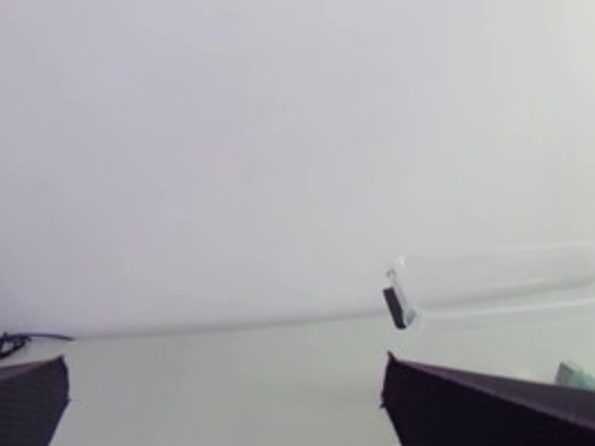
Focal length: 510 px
Input: At what distance from the camera does the container seen at (524, 284) appear? [m] No need to be exact.
Output: 0.56 m.
Input: What's the depth of the spot at (25, 105) in this frame? [m] No need to be exact.
Output: 0.72 m.
Input: From this vantage point, how far off is the spot at (538, 398)? [m] No need to be exact.
Output: 0.07 m.
Input: Range to the spot at (498, 404)? [m] No need to be exact.
Output: 0.08 m.
Input: What's the spatial distance between the spot at (112, 255) and the container seen at (524, 284)? [m] No need to be exact.
Output: 0.62 m.
Input: Distance of the spot at (112, 255) from camera < 0.38 m? Yes or no?
Output: No.
Input: Distance from the spot at (589, 5) to the spot at (415, 221)? [m] No need to be exact.
Output: 0.56 m.
